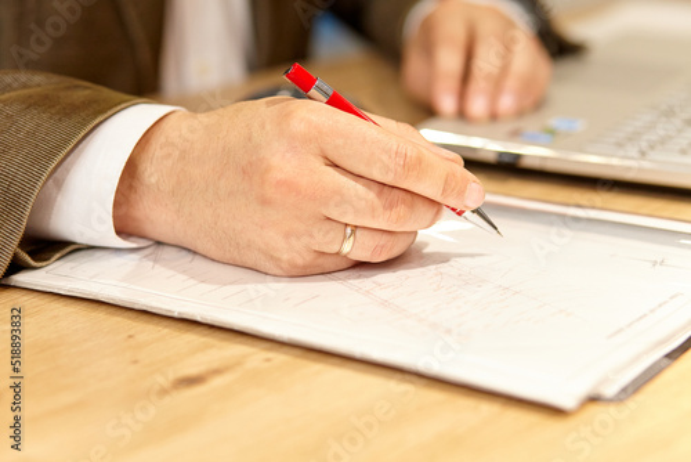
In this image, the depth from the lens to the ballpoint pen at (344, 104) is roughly twenty-two inches.
